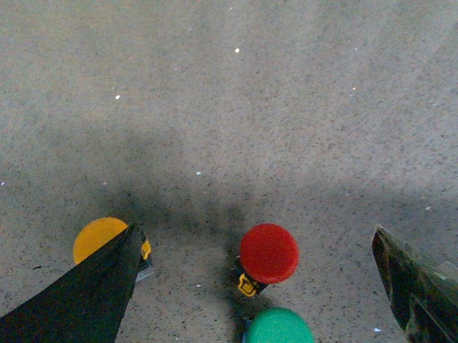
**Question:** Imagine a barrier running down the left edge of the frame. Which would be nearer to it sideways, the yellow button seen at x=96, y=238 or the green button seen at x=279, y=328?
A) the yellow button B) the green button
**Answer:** A) the yellow button

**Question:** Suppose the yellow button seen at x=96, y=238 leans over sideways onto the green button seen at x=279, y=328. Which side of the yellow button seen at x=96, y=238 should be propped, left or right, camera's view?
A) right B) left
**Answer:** A) right

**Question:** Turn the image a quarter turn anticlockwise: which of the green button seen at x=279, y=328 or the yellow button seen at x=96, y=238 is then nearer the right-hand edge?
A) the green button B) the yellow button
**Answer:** A) the green button

